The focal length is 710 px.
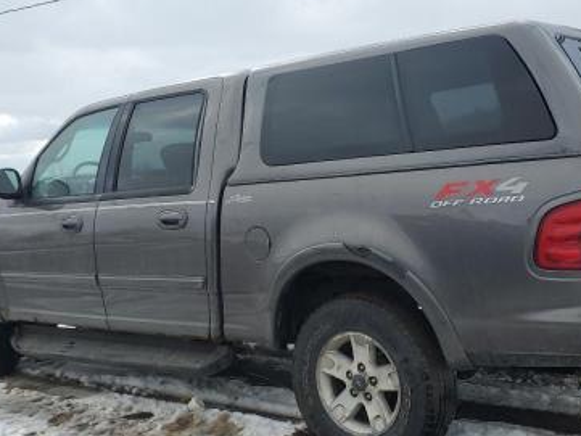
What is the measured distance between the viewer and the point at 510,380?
4342 mm

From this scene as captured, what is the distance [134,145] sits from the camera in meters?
4.60

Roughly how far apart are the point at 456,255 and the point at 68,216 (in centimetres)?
283

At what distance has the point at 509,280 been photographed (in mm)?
2892

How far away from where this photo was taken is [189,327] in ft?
13.6

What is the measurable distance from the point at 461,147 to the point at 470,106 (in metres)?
0.19

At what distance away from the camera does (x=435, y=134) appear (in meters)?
3.18

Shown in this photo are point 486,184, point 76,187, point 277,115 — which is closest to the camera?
point 486,184

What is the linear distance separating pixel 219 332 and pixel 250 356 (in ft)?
5.26

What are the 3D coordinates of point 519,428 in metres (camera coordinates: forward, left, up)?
(3.67, -1.20, -1.11)

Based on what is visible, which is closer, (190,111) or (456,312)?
(456,312)

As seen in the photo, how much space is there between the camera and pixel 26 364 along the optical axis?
6.10 metres

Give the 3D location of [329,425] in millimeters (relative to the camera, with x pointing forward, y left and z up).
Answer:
(3478, -191, -1020)

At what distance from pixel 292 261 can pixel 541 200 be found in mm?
1259

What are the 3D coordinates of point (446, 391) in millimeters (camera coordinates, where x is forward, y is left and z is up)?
(3191, -709, -788)

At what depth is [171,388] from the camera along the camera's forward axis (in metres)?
4.95

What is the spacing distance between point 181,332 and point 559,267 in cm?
228

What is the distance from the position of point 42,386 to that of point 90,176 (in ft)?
5.61

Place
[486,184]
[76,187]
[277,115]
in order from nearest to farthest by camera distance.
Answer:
1. [486,184]
2. [277,115]
3. [76,187]

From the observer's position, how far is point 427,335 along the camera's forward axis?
128 inches

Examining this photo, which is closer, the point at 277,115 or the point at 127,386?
the point at 277,115

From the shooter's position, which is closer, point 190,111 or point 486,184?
point 486,184

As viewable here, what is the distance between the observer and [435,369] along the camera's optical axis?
10.4ft
